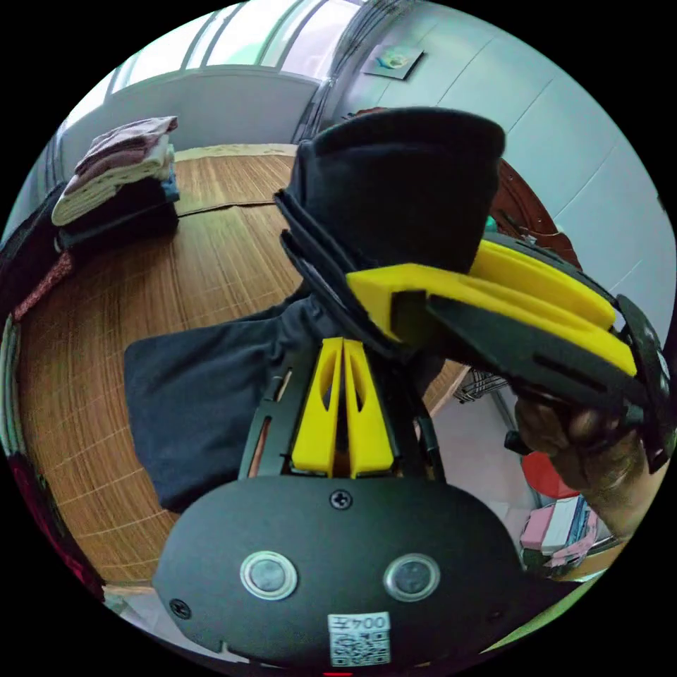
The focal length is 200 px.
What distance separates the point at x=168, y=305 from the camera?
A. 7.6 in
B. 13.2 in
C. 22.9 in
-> B
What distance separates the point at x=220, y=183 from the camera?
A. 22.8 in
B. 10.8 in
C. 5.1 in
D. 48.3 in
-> A
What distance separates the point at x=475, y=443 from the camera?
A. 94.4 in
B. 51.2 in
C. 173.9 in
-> B
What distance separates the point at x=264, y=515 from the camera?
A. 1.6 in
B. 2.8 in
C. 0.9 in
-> A
